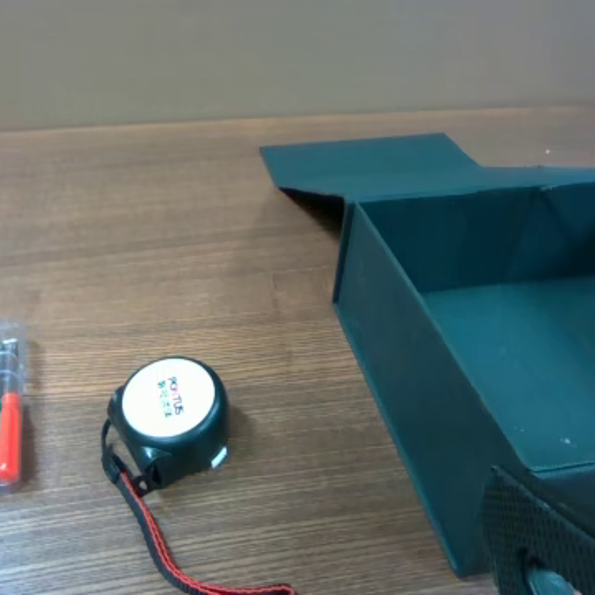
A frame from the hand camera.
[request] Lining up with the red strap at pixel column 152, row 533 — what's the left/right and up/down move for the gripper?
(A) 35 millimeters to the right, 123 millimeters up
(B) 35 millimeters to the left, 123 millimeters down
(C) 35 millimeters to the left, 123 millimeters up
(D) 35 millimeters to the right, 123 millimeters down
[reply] (B)
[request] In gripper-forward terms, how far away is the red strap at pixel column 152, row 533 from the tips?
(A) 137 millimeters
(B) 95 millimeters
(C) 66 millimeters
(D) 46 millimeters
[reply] (B)
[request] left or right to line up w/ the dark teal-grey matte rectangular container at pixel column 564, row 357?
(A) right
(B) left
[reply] (A)
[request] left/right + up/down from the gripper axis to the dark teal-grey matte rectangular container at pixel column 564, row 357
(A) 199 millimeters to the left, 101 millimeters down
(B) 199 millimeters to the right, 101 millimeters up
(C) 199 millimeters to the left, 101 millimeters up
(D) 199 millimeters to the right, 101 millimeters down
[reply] (D)
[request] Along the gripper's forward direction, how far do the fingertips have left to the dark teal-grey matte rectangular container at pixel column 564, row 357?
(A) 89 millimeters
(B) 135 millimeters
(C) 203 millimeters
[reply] (C)
